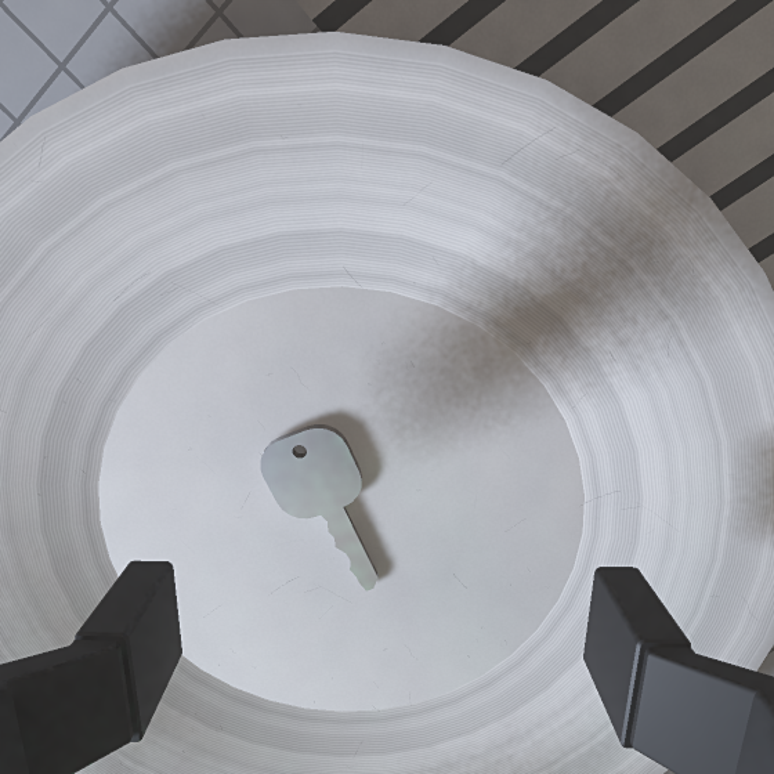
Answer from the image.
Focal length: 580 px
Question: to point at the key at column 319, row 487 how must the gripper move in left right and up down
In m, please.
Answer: Approximately 0.018 meters to the left and 0.018 meters up.

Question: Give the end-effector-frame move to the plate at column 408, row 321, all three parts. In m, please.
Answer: The move is 0.006 meters to the right, 0.065 meters up and 0.031 meters forward.

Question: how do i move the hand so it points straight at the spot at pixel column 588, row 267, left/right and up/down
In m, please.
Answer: Approximately 0.048 meters to the right and 0.079 meters up.

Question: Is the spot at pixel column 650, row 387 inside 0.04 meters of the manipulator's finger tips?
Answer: no

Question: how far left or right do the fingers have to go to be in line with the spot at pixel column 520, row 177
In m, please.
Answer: 0.030 meters to the right, more or less.

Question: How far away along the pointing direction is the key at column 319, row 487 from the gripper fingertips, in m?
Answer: Close to 0.030 meters.

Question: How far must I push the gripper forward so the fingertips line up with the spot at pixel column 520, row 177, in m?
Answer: The spot at pixel column 520, row 177 is 0.017 meters ahead.

